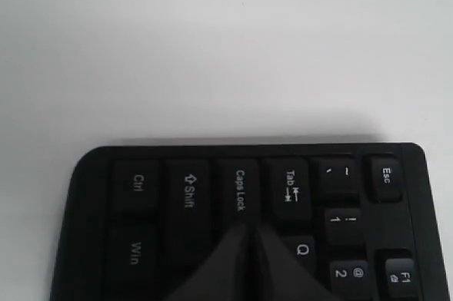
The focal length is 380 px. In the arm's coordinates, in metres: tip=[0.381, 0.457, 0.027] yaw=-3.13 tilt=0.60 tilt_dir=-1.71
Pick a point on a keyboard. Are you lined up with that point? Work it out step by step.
Keyboard: at (349, 207)
Going straight down, the gripper lands at: (238, 266)
Offset right in the image: about 0.039 m
Offset up in the image: about 0.023 m
Image right, in the arm's axes = (cos(yaw), sin(yaw)) = (cos(-3.13), sin(-3.13)) = (-1.000, -0.012)
Image up, in the arm's axes = (-sin(yaw), cos(yaw)) = (0.012, -1.000)
Move = offset right * image right + offset up * image up = 0.039 * (-1.000, -0.012) + 0.023 * (0.012, -1.000) = (-0.039, -0.023) m
Target = tip + move = (0.381, 0.457) + (-0.039, -0.023) = (0.342, 0.434) m
Length of the move = sqrt((-0.039)^2 + (-0.023)^2) = 0.045 m
Lined up (within 0.02 m)? 0.045 >= 0.02, so no
